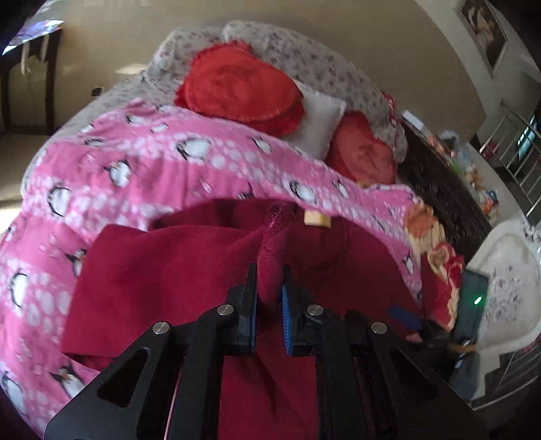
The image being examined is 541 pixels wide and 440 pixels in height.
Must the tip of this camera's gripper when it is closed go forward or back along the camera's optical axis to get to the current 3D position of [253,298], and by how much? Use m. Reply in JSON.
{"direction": "back", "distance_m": 0.045}

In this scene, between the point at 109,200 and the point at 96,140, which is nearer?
the point at 109,200

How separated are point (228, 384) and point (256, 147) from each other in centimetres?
34.1

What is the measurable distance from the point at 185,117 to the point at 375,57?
129.1 cm

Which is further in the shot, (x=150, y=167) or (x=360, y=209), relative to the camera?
(x=360, y=209)

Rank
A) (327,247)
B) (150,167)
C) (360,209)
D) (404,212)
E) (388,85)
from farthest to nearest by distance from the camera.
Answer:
(388,85), (404,212), (360,209), (327,247), (150,167)

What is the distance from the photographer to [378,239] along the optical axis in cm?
34.4

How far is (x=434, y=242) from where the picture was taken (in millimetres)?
513

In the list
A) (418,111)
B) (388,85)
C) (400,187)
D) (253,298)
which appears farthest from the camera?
(418,111)

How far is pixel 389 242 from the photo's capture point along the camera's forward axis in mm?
376

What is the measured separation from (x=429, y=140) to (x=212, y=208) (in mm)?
1541

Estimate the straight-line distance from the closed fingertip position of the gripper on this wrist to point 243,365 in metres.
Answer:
0.133

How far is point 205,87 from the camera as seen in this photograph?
1.738 feet

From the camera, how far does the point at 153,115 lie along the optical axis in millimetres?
402

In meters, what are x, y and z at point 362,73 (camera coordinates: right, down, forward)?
(0.454, -0.703, 0.735)

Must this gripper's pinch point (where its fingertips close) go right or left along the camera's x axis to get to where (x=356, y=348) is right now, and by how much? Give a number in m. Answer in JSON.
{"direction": "right", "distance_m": 0.033}

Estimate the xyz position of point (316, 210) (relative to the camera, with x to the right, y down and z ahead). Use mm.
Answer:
(79, -17, 326)

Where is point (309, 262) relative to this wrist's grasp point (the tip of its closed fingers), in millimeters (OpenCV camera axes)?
(57, 21, 146)

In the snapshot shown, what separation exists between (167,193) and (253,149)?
16.0 cm

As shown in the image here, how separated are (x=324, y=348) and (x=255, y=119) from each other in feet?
2.011

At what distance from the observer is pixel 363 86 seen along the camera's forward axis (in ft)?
2.459

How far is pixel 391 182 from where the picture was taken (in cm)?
83.8

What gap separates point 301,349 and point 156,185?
0.248 meters

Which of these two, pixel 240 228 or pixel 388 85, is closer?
pixel 240 228

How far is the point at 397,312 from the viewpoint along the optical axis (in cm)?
21.8

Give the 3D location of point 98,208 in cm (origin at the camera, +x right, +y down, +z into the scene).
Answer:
(-21.1, -1.6, 19.6)

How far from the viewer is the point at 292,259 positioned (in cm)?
27.0
